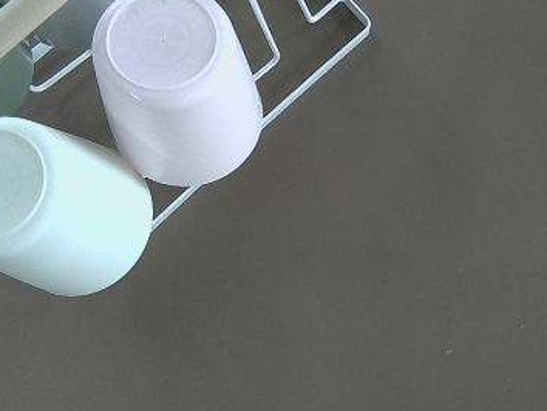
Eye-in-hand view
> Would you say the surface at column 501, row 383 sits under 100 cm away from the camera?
Yes
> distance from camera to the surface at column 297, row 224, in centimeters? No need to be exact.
The surface at column 297, row 224 appears at a camera distance of 44 cm.
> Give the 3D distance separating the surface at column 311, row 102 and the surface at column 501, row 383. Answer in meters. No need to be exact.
distance from the surface at column 311, row 102 to the surface at column 501, row 383 is roughly 0.20 m
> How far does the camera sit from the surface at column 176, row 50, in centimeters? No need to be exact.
Along the camera's viewing axis, the surface at column 176, row 50 is 29 cm out.
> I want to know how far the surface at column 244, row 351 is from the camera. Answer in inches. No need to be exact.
The surface at column 244, row 351 has a depth from the camera of 17 in.
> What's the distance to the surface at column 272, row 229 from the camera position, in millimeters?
The surface at column 272, row 229 lies at roughly 439 mm from the camera.
